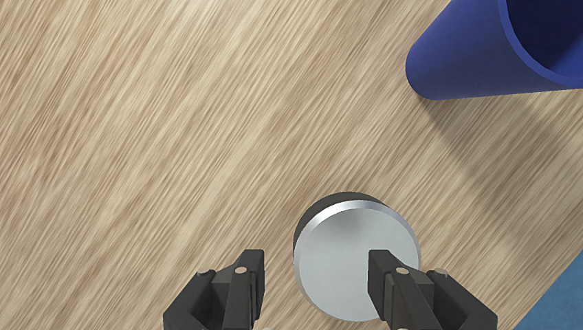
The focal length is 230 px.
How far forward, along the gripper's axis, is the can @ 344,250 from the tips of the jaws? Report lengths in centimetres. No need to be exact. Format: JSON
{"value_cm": 3}

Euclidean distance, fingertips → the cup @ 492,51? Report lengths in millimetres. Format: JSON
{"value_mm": 121}

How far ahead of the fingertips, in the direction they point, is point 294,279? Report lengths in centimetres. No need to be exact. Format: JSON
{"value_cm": 7}

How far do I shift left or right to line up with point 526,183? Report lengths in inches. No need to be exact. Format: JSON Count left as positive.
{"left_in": -7}

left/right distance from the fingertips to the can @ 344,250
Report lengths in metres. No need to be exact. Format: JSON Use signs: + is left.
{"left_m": -0.02}

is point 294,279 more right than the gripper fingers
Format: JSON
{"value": false}

